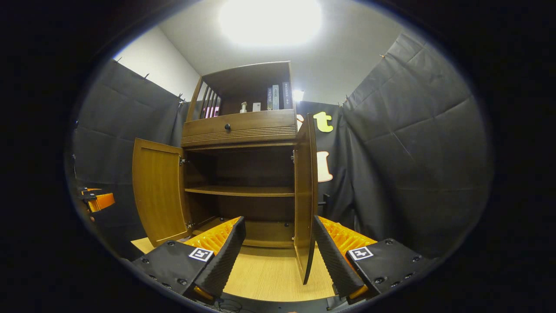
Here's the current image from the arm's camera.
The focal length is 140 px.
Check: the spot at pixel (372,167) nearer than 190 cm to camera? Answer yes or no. Yes
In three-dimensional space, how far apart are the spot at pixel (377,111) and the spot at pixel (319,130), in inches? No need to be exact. About 27 in
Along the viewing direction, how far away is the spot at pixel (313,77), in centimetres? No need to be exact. About 156 cm
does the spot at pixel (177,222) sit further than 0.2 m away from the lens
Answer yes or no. Yes
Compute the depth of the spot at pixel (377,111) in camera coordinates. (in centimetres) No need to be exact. About 74 cm
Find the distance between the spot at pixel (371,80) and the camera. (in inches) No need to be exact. About 29 in
